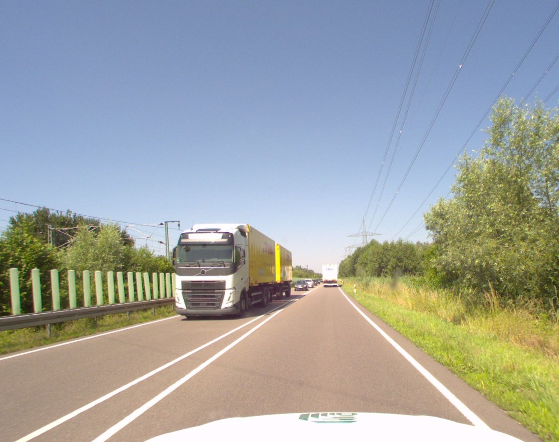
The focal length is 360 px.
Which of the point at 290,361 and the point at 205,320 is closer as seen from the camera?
the point at 290,361

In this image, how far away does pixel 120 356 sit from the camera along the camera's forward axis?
7679 mm

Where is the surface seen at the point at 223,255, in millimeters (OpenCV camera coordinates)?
(-2551, 1664, 17281)

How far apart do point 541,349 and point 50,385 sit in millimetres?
8389

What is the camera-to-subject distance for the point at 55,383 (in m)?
5.68

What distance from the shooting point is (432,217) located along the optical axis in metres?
17.9

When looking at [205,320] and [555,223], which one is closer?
[555,223]

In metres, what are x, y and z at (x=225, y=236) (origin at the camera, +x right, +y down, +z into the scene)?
(-2.18, 0.72, 15.54)

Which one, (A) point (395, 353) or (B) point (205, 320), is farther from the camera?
(B) point (205, 320)

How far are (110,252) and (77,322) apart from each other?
25.0 feet

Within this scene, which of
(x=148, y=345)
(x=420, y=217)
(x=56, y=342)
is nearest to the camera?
(x=148, y=345)

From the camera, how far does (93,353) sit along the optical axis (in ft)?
26.5

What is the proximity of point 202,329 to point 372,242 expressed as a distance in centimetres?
5128

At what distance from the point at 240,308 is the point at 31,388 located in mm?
9590

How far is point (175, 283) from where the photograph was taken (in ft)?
62.9

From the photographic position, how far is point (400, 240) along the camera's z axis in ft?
148

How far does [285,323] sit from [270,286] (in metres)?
11.6

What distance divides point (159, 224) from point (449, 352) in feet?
125

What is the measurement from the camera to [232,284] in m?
14.9

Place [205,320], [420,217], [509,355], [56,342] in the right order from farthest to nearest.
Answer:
[420,217] → [205,320] → [56,342] → [509,355]

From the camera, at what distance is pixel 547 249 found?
9141 mm

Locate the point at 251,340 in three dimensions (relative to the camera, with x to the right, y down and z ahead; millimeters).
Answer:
(-685, 2970, 8823)

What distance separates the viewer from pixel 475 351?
6179mm
